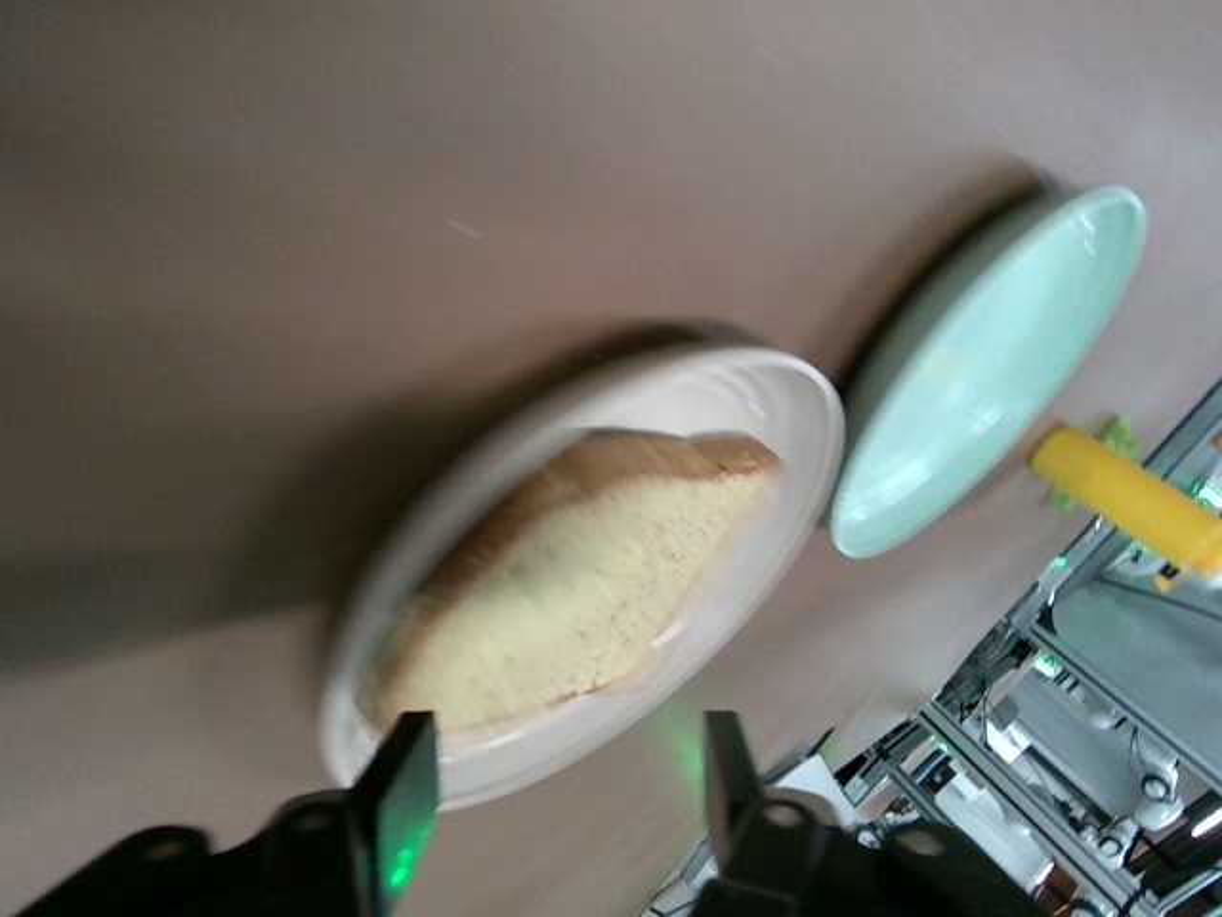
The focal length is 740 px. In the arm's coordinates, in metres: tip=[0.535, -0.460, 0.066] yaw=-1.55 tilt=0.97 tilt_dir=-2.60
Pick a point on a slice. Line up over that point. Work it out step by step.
Slice: pixel (554, 597)
Spot straight below the gripper: (483, 620)
Gap right in the image ≈ 0.019 m
Gap up in the image ≈ -0.005 m (as if seen from straight overhead; perspective puts the point's pixel above the landing spot)
Image right, in the arm's axes = (cos(yaw), sin(yaw)) = (cos(-1.55), sin(-1.55)) = (0.021, -1.000)
Image up, in the arm's axes = (-sin(yaw), cos(yaw)) = (1.000, 0.021)
Move = gap right × image right + gap up × image up = 0.019 × (0.021, -1.000) + (-0.005) × (1.000, 0.021) = (-0.005, -0.019) m
New position = tip + move = (0.535, -0.460) + (-0.005, -0.019) = (0.530, -0.479) m
Length of the move = √((-0.005)² + (-0.019)²) = 0.01965 m
Lined up already (within 0.02 m)? 0.01965 < 0.02, so yes
